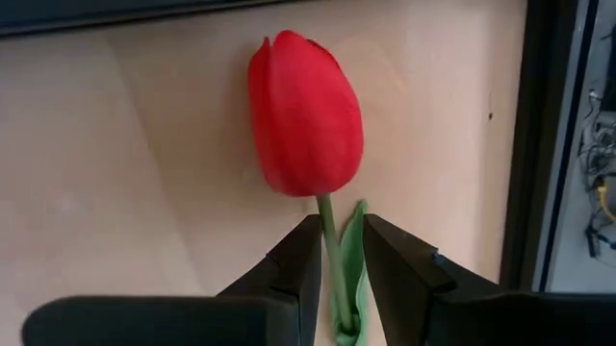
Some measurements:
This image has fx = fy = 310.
For a two-finger grasp, how wide is the red tulip bud in cm? Leave out the unit. -> 3.0
How far away from the viewer does the green stem sit in cm? Leave out the unit. -> 13.1
what length is the red tulip bud
(in cm) Leave out the unit. -> 4.4
what's the real distance the red tulip bud seen at x=306, y=115 to the green stem seen at x=341, y=287
(in cm) Leave out the unit. -> 8.1
